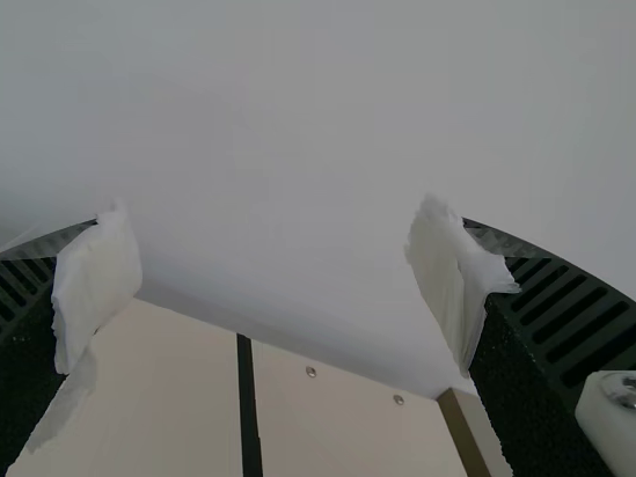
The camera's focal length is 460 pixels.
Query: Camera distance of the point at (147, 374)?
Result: Around 15.0 inches.
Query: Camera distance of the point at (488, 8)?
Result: Around 14.8 inches.
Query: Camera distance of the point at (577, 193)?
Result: Around 19.9 inches.
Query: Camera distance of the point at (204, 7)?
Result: Around 13.4 inches.
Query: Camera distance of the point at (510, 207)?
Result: Around 19.8 inches.
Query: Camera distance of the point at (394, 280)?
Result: Around 21.3 inches.
